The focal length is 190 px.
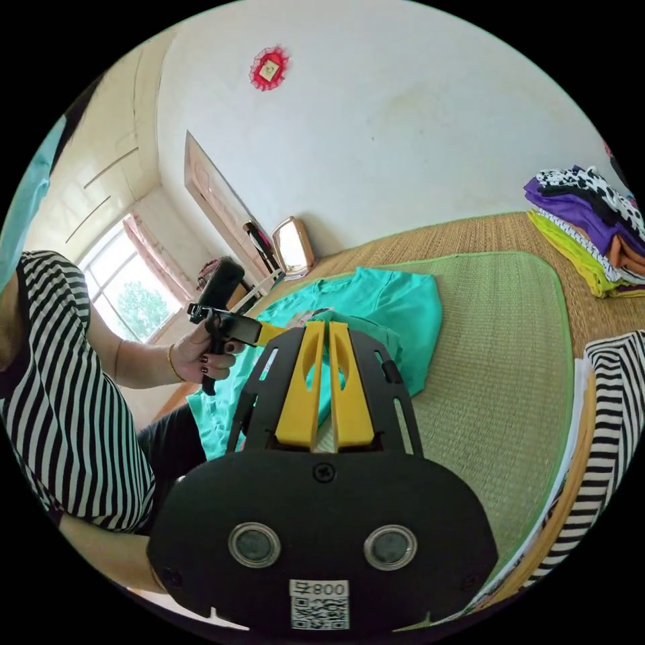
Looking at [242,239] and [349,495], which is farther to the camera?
[242,239]

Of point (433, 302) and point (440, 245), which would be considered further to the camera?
point (440, 245)

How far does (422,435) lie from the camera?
0.625ft

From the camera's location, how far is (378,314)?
40.8 centimetres

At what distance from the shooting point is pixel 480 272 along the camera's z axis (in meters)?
0.326

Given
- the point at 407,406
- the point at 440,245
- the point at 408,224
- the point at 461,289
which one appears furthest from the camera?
the point at 408,224

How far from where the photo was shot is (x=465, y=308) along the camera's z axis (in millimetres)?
290

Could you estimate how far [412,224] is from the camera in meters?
0.703

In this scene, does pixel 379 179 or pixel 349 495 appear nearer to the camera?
pixel 349 495

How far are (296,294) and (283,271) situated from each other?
58.2 cm

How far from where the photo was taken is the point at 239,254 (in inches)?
86.20

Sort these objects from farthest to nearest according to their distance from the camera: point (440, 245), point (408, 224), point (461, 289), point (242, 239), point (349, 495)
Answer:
point (242, 239) > point (408, 224) > point (440, 245) > point (461, 289) > point (349, 495)

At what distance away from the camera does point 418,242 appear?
61.2 cm

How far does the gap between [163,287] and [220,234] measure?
150.8 centimetres

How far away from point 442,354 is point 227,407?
0.524 m

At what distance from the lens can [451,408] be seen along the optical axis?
19.4 cm

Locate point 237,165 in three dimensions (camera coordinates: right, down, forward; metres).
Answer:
(-0.621, -1.187, 1.001)

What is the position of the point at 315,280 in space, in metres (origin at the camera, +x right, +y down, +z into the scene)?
(-0.032, -0.239, 0.950)

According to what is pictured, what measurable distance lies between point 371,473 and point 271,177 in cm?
136.7

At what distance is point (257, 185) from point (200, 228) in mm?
2023

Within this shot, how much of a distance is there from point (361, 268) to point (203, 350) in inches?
22.46

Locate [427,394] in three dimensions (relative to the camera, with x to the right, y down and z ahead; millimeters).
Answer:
(147, 94, 229)

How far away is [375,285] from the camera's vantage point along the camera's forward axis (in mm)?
555
